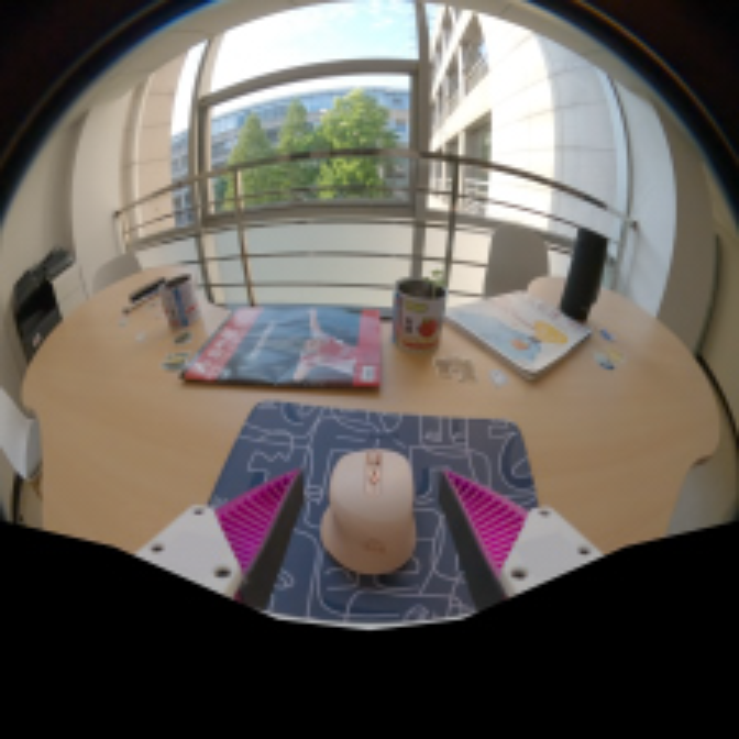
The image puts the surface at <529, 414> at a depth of 31.7 cm.
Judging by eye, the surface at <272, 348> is 40.8 cm from the camera.
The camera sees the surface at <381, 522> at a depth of 17.4 cm.
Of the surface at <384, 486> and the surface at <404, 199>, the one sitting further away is the surface at <404, 199>.
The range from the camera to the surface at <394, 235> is 161.5 cm.
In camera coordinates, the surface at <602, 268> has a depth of 44.5 cm.
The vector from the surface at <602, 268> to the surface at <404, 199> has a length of 135.8 cm.
